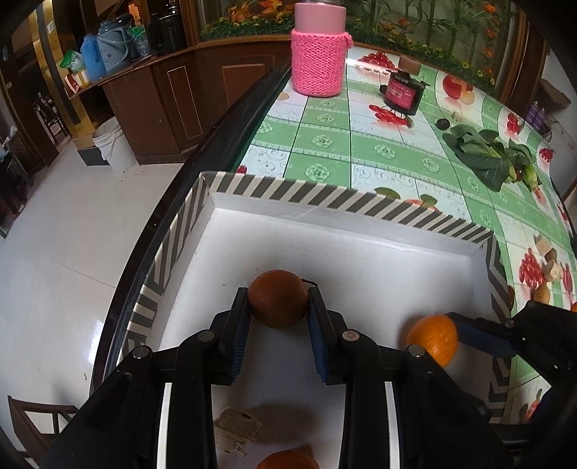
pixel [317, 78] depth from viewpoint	24.2 cm
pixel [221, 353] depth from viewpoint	7.2 cm
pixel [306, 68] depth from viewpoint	23.4 cm
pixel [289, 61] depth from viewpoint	35.7 cm
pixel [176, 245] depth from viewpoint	12.3 cm
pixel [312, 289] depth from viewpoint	11.3 cm
